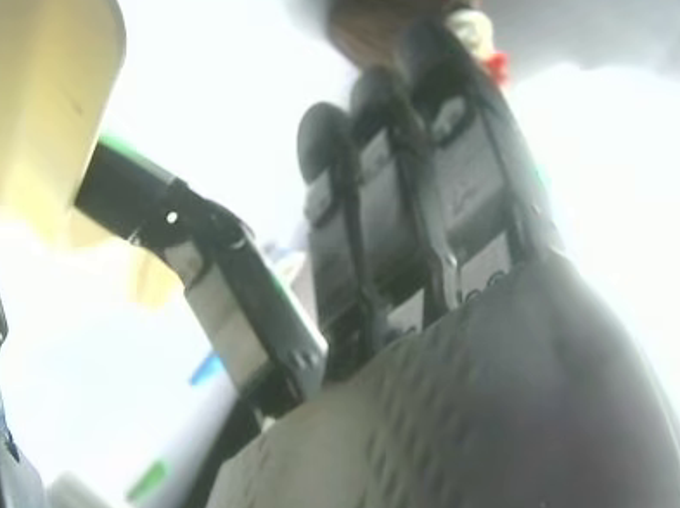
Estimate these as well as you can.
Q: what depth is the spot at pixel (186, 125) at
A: Around 21.8 cm
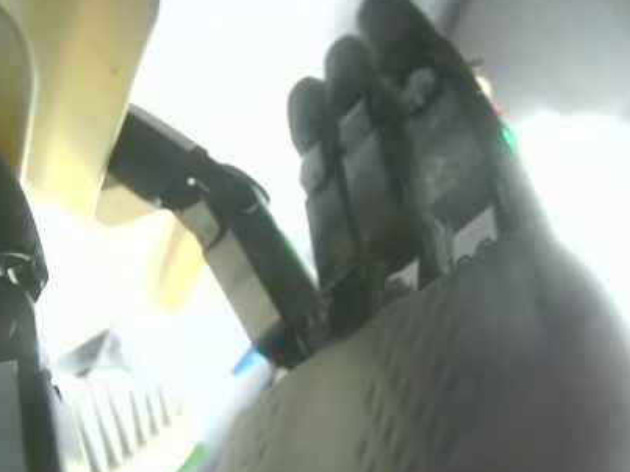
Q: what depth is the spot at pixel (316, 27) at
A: Around 21.6 cm
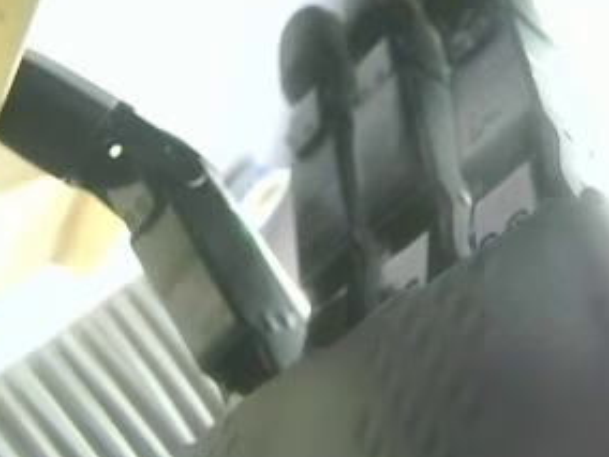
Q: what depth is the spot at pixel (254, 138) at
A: Around 36.5 cm
